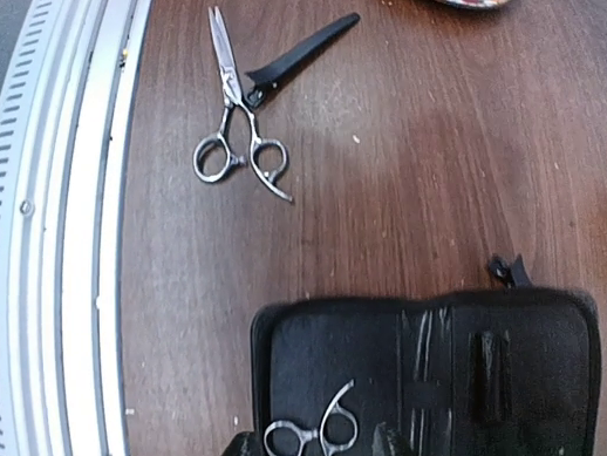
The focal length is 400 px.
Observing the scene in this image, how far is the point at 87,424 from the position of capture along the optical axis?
0.693 feet

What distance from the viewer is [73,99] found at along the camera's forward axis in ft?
0.841

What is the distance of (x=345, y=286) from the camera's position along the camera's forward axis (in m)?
0.238

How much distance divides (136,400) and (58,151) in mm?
181

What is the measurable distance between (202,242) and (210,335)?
0.057 metres

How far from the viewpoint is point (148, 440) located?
0.213 metres

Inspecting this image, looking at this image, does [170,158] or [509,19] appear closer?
[170,158]

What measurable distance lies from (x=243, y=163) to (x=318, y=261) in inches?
3.11

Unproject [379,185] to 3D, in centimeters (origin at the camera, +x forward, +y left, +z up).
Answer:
(25.2, -4.9, 2.7)

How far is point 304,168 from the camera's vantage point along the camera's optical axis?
0.829 ft

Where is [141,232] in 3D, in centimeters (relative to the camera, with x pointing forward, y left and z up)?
(23.9, 10.3, -0.3)

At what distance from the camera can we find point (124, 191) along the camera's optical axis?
244 millimetres

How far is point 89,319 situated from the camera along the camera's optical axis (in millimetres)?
226

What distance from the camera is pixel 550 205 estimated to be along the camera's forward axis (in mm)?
256

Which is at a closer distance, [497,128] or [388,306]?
[388,306]

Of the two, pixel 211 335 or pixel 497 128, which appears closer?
pixel 211 335

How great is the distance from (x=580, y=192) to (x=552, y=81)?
10.1cm

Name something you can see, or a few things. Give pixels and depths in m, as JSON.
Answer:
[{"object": "longer scissors", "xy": [232, 87], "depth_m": 0.261}, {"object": "black stick", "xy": [306, 49], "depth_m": 0.264}]
